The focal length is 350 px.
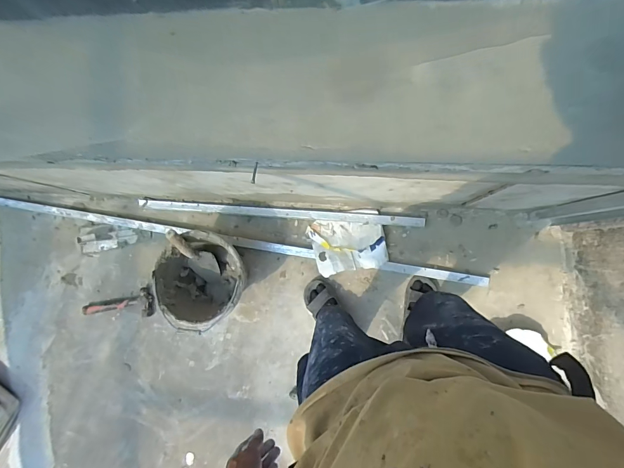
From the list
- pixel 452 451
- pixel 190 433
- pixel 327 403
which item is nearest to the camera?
pixel 452 451

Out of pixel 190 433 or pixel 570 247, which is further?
pixel 190 433

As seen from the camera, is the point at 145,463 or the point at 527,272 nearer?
the point at 527,272

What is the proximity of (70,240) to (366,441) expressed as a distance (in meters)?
1.441

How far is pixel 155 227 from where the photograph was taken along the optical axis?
1293 mm

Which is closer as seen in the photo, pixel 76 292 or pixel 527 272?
pixel 527 272

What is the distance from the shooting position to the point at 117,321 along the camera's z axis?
4.374 ft

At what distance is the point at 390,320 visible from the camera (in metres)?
1.175

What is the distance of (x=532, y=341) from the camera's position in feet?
3.495

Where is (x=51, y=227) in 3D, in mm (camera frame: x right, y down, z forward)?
(-1057, -27, 1437)

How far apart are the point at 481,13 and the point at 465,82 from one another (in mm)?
91

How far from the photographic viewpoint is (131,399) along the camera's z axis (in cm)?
131.1

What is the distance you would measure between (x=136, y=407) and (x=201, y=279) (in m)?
0.552

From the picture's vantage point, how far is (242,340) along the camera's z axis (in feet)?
4.087

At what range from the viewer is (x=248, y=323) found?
1.255 metres

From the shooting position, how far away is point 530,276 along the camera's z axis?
1.119 m

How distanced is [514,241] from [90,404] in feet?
5.474

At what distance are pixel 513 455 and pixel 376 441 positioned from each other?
0.096 m

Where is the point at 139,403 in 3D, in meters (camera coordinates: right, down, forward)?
(-0.636, 0.626, 1.309)

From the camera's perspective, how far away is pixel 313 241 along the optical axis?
1207mm

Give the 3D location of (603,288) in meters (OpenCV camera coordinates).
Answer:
(0.791, 0.147, 0.962)

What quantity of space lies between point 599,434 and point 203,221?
1.198 metres

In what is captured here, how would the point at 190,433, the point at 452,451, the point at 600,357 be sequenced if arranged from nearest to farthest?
the point at 452,451
the point at 600,357
the point at 190,433
